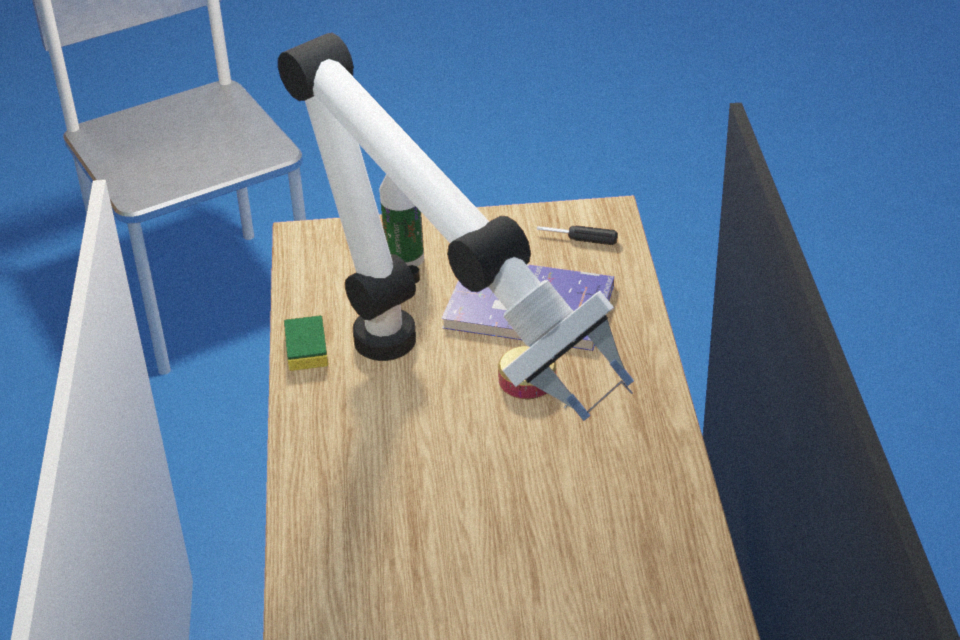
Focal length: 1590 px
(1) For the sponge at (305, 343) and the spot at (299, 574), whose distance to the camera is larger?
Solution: the sponge at (305, 343)
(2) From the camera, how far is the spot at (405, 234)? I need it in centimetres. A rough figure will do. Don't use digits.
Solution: two hundred forty-eight centimetres
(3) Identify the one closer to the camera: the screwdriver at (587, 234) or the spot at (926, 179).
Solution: the screwdriver at (587, 234)
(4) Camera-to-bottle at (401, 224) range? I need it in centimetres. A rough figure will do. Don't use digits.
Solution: two hundred forty-seven centimetres
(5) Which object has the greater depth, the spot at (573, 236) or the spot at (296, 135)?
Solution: the spot at (296, 135)
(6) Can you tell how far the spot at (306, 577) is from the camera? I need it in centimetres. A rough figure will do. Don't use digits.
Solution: two hundred four centimetres
